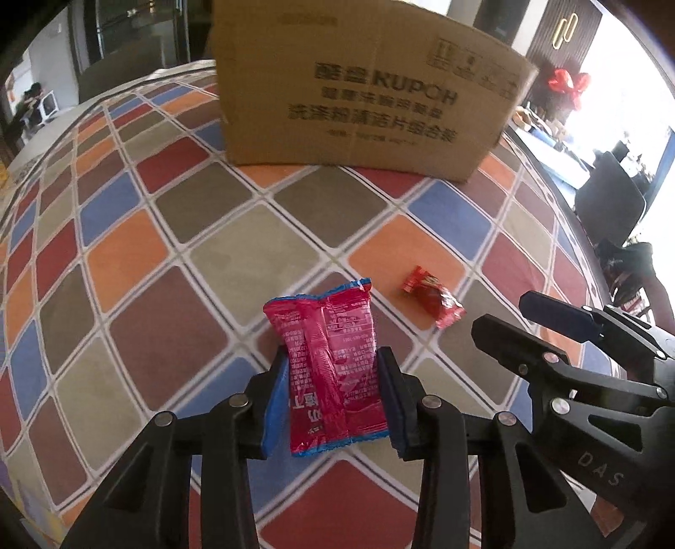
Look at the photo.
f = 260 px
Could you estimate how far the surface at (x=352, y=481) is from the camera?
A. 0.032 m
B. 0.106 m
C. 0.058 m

B

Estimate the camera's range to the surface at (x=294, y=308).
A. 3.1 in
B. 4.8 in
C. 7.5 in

B

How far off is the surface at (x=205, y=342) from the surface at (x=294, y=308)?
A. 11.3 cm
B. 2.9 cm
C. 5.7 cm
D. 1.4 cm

C

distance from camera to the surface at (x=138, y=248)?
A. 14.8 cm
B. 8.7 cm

A

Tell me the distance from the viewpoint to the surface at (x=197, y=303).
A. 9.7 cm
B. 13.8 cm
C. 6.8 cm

B

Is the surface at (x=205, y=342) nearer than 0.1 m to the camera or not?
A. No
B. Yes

A

